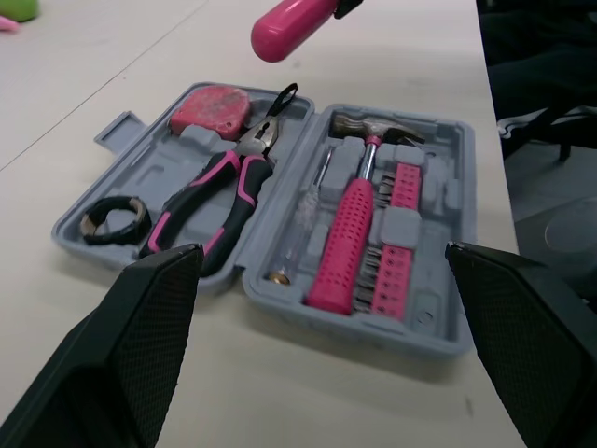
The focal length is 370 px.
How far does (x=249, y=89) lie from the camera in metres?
0.328

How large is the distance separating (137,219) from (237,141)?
0.106m

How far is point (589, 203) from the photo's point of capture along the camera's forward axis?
0.326m

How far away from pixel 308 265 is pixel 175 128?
0.172 metres

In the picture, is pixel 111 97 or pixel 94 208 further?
pixel 111 97

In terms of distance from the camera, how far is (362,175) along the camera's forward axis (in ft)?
0.856

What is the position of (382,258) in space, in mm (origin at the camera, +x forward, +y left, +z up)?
(208, -49, -19)

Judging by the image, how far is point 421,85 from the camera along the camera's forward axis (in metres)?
0.379

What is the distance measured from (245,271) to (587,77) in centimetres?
100.4

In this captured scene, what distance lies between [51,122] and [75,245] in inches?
8.21

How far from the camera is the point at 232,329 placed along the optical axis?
19.8 centimetres

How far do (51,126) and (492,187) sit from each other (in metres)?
0.394

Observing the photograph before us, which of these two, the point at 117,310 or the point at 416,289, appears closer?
the point at 117,310

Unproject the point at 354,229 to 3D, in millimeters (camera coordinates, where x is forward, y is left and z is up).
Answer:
(223, -35, -3)

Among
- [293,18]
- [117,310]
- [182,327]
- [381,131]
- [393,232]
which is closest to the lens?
[117,310]

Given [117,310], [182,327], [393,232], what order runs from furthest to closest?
[393,232] → [182,327] → [117,310]

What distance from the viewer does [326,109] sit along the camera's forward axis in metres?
0.312

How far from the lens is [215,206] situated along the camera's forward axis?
0.247 meters

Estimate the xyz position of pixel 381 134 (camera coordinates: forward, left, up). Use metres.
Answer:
(0.289, -0.068, 0.071)

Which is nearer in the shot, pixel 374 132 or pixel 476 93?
pixel 374 132

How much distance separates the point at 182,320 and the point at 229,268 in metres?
0.116

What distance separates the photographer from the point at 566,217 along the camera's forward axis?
33.3 cm

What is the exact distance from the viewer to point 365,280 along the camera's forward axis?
0.205 metres
